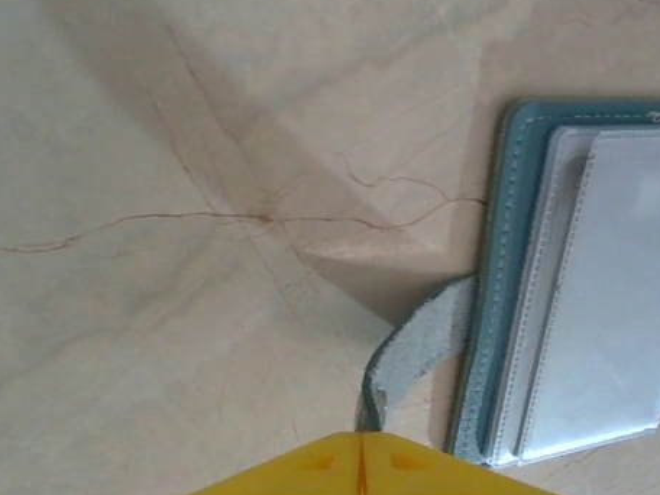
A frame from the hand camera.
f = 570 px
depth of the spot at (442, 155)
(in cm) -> The spot at (442, 155) sits about 11.9cm away.
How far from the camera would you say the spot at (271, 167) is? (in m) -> Its depth is about 0.107m.
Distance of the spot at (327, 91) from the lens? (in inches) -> Its depth is about 4.1in.
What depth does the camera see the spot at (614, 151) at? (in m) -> Estimated at 0.120m.
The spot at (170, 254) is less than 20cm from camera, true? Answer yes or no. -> Yes
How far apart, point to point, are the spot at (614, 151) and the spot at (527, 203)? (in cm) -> ~2.1cm
